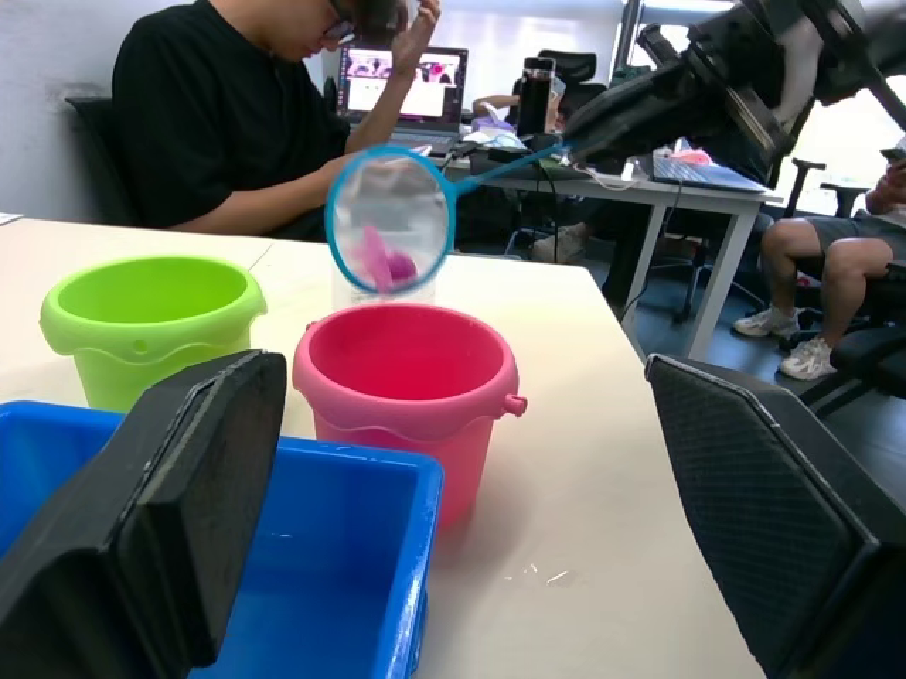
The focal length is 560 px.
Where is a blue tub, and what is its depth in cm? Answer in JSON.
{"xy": [356, 552], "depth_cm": 25.0}
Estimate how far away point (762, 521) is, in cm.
6.9
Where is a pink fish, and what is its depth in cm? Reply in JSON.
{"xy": [381, 262], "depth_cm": 32.7}
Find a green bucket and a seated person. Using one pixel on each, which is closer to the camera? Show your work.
Green bucket: pixel (149, 326), depth ≈ 30.4 cm
Seated person: pixel (234, 115), depth ≈ 89.3 cm
Comparison: 30.4 < 89.3
Answer: green bucket
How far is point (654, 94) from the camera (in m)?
0.286
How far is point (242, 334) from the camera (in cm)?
34.1
